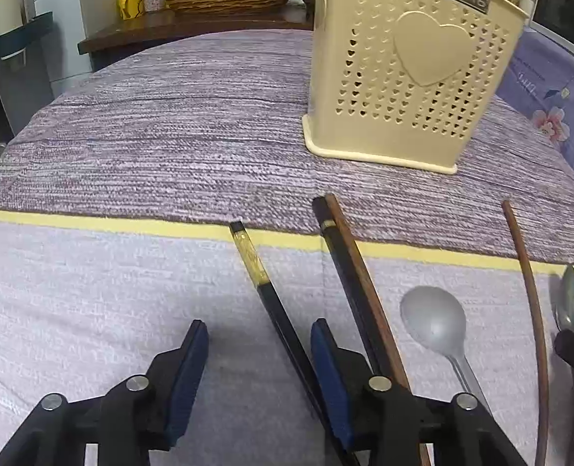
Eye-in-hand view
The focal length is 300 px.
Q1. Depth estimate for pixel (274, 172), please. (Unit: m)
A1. approx. 0.196 m

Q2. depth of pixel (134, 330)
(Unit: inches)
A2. approx. 4.7 in

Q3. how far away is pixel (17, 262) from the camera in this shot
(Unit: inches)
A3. approx. 5.1 in

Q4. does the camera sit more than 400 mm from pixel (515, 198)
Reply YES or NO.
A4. NO

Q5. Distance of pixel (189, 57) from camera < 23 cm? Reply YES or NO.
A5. NO

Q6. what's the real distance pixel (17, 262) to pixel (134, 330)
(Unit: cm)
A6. approx. 10.0 cm

